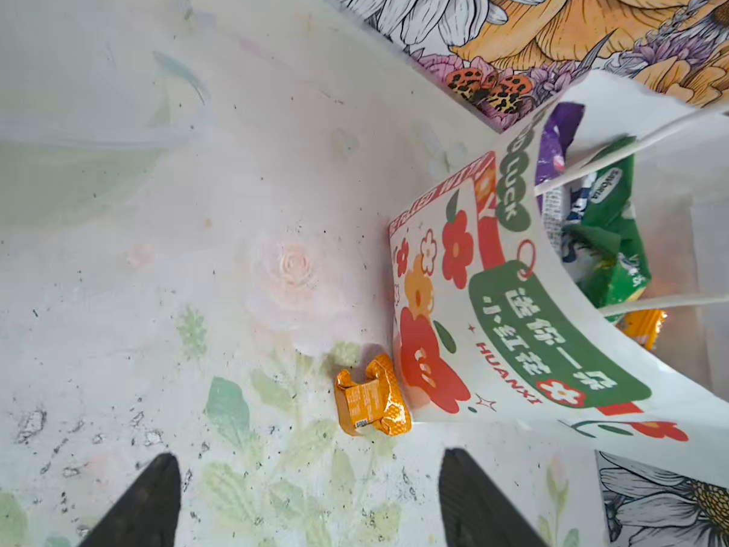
Along the tool's pointing axis, how far past the tip is the orange-edged packet at pixel (370, 403) in cm?
20.2 cm
Along the tool's pointing axis, how far past the tip is the green packet at pixel (603, 226) in cm?
15.5 cm
Does the orange-edged packet at pixel (370, 403) appear on the left or right relative to the tool tip?
right
For alignment with the green packet at pixel (603, 226), is a rightward move of the end effector required? (Y/N)
Y
